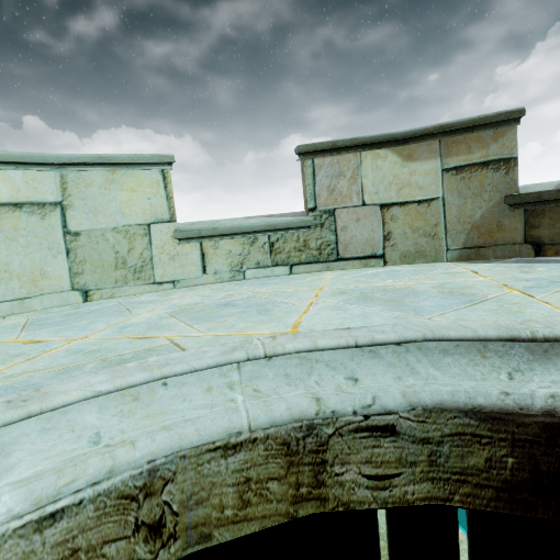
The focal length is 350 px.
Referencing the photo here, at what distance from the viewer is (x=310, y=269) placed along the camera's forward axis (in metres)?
4.08

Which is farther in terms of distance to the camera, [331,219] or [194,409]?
[331,219]

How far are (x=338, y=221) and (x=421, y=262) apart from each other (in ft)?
3.33

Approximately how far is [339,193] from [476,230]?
4.77 feet

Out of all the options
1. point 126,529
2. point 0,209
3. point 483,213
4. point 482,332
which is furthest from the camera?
point 483,213

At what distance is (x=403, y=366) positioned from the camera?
4.42 feet

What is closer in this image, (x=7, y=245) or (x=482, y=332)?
(x=482, y=332)

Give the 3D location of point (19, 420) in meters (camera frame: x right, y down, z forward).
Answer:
(-0.75, 0.40, 1.00)

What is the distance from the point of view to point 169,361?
1.28 metres

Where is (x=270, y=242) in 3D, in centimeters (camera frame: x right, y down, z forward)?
(-11, -44, 400)

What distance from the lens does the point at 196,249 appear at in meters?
3.87

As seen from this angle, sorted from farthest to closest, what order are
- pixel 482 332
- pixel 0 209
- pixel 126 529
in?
pixel 0 209 → pixel 482 332 → pixel 126 529

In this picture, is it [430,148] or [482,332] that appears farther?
[430,148]

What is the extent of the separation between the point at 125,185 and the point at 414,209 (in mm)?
3056

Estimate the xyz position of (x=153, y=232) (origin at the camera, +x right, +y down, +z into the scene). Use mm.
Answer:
(-1350, -510, 3693)

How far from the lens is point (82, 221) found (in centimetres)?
341

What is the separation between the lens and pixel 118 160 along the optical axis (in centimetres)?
344

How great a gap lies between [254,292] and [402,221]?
6.36 ft

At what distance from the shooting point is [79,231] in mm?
3401

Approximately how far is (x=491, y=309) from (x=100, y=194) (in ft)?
11.3

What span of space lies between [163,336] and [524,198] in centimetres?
350

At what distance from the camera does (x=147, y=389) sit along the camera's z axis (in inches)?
47.3

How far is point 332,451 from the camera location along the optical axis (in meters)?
1.34
